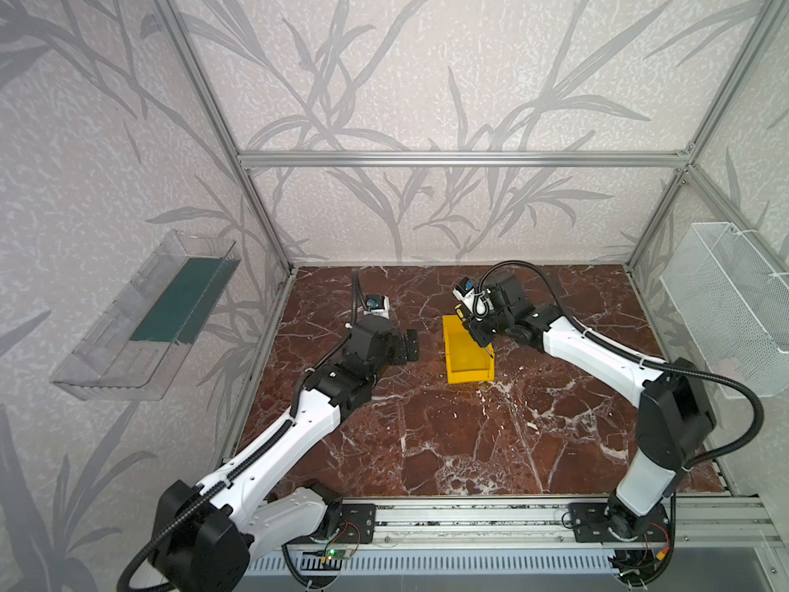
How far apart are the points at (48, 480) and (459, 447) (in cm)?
70.1
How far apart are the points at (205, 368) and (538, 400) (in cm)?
82.1
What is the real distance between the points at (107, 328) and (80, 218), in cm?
18.2
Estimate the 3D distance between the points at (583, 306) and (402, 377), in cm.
60.3
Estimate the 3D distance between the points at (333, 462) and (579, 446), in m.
0.577
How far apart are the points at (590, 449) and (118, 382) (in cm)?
96.7
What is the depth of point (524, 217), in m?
1.148
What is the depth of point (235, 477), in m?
0.425
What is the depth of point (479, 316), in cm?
76.6
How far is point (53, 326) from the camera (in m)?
0.532
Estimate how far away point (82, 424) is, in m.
0.579
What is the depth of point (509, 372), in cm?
98.2
